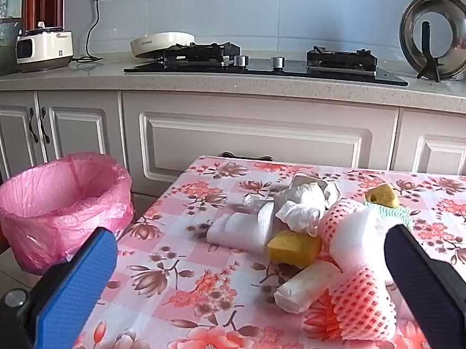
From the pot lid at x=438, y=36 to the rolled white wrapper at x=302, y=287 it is 94 cm.
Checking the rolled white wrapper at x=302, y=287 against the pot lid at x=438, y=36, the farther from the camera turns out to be the pot lid.
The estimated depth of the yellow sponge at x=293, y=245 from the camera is 42 cm.
